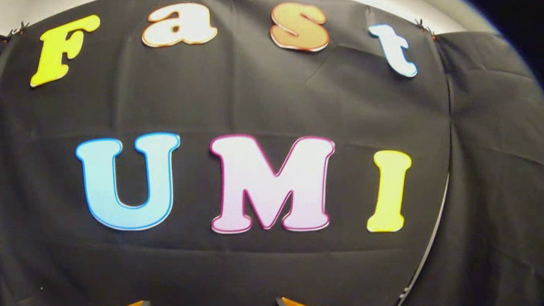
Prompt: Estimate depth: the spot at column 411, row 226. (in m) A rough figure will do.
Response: 0.79 m

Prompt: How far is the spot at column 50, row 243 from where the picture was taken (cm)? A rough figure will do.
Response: 54 cm

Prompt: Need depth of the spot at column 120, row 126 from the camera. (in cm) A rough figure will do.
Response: 63 cm

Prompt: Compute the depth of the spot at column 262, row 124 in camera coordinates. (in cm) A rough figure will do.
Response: 71 cm

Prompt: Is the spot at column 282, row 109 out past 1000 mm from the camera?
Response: no

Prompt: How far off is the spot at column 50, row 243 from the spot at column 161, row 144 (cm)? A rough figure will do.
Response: 58 cm

